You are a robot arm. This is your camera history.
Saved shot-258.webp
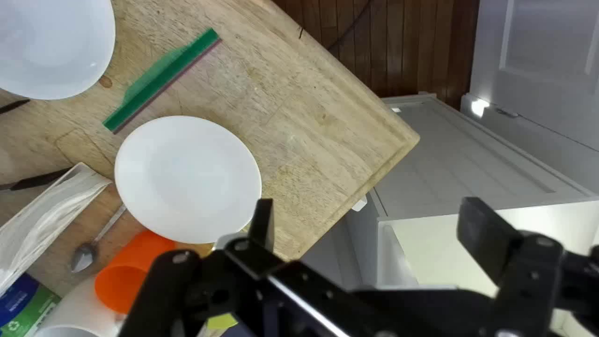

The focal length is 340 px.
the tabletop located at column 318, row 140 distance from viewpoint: 41.0 cm
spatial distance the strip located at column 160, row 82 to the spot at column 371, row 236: 44.9 cm
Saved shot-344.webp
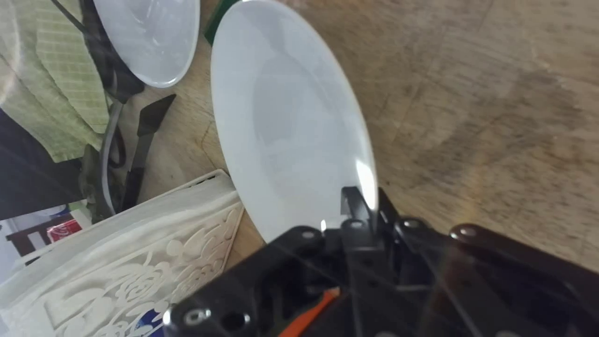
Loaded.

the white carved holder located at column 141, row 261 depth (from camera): 24.3 cm
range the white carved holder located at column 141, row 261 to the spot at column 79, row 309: 4.5 cm
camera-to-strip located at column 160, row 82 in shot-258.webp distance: 37.7 cm
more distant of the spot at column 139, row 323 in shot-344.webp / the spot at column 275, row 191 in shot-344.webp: the spot at column 139, row 323 in shot-344.webp
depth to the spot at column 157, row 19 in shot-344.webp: 28.6 cm
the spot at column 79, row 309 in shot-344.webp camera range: 22.4 cm
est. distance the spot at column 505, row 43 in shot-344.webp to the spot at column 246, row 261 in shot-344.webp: 12.8 cm
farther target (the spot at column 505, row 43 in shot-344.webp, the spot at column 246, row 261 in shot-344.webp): the spot at column 505, row 43 in shot-344.webp
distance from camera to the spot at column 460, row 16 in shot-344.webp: 14.2 cm
